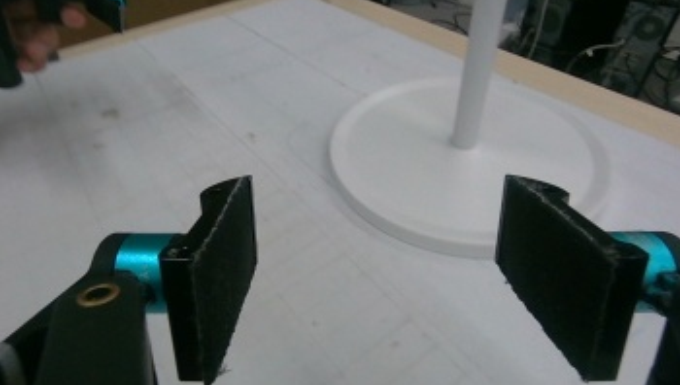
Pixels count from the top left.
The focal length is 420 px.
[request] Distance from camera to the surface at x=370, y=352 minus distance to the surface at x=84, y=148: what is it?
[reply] -15.5 cm
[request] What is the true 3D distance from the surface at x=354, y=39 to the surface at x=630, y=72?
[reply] 145.2 cm
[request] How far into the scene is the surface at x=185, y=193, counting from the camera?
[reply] 31.4 cm
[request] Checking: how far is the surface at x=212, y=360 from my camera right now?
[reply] 7.3 cm
